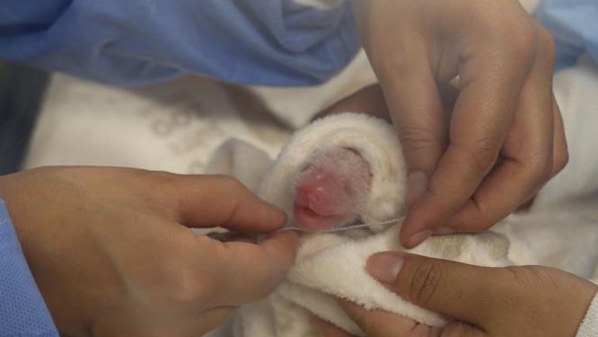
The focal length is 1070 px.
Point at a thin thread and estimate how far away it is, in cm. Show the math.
Position in the image: (343, 227)
Opposite edges: (279, 230), (405, 217)
Apparent span = √((405 - 279)² + (230 - 217)²) = 127 px
True span ≈ 5.6 cm
Depth = focal length · true span / apparent span = 1070 · 5.6 / 127 = 47.2 cm
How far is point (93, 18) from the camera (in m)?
0.546
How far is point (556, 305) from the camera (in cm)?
45.2
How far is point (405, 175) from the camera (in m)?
0.471
